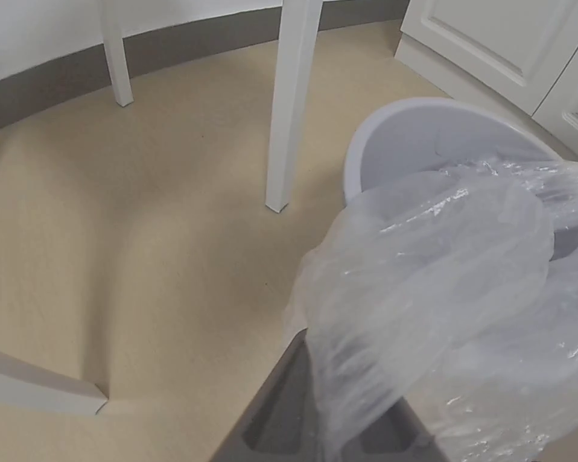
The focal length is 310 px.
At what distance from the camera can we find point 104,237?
1.295ft

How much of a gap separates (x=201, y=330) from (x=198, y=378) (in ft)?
0.172

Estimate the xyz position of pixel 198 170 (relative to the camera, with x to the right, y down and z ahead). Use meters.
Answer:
(-0.141, -0.090, 0.468)

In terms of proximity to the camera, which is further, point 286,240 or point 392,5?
point 392,5

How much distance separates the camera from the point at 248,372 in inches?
13.19

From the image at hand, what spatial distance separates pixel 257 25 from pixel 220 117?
1.031ft

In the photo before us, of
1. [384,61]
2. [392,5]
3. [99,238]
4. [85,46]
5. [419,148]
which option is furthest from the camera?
[392,5]

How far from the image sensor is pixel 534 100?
1.620 ft

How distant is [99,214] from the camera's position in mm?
410

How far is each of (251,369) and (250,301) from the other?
7.9 centimetres

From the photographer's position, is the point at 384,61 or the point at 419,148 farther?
the point at 384,61

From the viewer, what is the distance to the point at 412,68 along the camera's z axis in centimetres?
71.6

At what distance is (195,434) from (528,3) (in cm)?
85.0

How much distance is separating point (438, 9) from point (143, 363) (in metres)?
0.851

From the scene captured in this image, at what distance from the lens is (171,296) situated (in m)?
0.368

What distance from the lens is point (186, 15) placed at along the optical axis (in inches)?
21.23

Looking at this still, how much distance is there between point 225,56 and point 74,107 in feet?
1.137

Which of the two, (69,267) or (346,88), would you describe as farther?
(346,88)

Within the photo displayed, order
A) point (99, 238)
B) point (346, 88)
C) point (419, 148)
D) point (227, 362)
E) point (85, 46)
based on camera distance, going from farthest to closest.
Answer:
1. point (346, 88)
2. point (85, 46)
3. point (99, 238)
4. point (227, 362)
5. point (419, 148)

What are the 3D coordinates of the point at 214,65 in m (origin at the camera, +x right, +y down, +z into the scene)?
(-0.173, -0.358, 0.623)

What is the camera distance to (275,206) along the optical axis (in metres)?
0.434

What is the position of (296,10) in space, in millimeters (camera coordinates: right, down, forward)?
(2, -173, 209)

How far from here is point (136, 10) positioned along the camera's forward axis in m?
0.470
